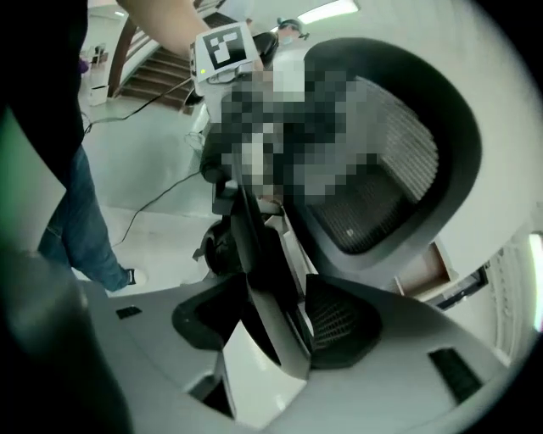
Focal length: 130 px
- estimated 3D distance, the point at <201, 264> to the point at <162, 151>: 92.0 cm
- the point at <201, 264> depth: 90.3 cm
- the point at <187, 182> observed depth: 84.6 cm
- the point at <162, 151> observed depth: 71.7 cm
- camera range to the point at <165, 157>: 73.1 cm
